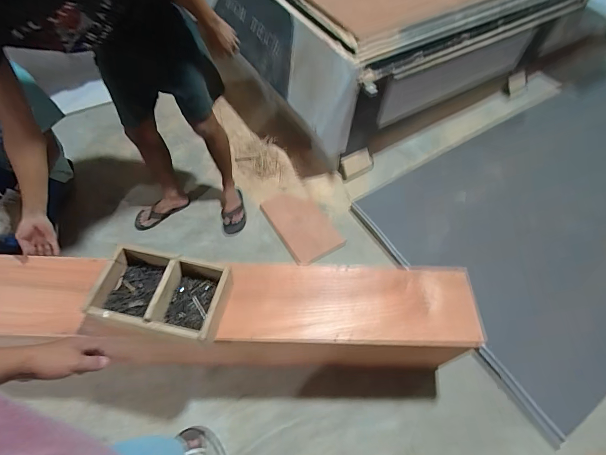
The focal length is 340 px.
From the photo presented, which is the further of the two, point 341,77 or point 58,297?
point 341,77

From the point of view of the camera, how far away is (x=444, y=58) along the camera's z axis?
1579 millimetres

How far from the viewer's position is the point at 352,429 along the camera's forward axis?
3.927 feet

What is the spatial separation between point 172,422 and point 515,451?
1.22 m

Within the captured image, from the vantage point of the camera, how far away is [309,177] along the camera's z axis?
1.86m

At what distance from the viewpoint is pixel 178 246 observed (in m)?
1.61

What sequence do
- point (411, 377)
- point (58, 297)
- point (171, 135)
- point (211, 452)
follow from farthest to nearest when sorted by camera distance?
point (171, 135)
point (411, 377)
point (211, 452)
point (58, 297)

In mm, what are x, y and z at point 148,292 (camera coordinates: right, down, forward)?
(-455, 191, 990)

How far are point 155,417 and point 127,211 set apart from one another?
3.047 feet

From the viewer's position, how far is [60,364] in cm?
53.3

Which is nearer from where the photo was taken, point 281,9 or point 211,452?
point 211,452

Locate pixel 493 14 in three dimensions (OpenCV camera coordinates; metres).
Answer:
(1.013, -1.132, 1.798)

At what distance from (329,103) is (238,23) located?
77.2cm

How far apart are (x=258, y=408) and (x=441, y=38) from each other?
1.79 metres

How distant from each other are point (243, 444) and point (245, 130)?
157.2 centimetres

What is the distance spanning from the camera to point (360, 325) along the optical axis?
1.05 meters

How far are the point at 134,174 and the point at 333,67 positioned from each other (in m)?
1.08

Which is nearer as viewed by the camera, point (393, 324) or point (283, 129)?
point (393, 324)

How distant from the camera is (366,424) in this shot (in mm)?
1210

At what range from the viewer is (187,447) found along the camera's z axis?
3.726 feet

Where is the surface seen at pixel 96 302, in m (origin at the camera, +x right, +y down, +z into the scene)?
(-0.595, 0.215, 0.969)

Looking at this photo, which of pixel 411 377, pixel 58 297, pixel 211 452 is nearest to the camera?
pixel 58 297

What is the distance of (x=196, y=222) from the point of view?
5.466ft
